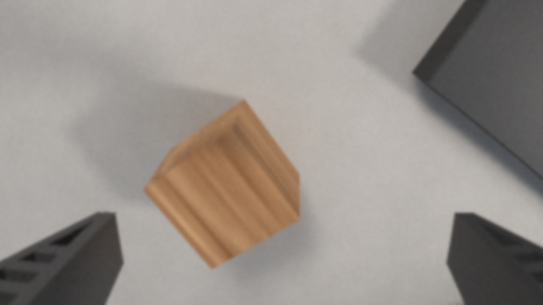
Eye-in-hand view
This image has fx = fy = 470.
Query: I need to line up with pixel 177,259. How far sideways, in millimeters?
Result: My estimate is 51 millimeters to the left.
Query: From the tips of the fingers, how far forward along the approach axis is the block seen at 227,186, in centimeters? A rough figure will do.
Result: Approx. 5 centimeters.
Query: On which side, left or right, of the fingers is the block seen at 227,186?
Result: That's left.
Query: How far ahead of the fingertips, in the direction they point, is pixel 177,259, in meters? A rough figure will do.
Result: About 0.09 meters, forward only.
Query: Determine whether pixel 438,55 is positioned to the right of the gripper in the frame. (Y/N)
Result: Y.
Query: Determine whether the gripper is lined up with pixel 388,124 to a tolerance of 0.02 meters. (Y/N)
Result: N.
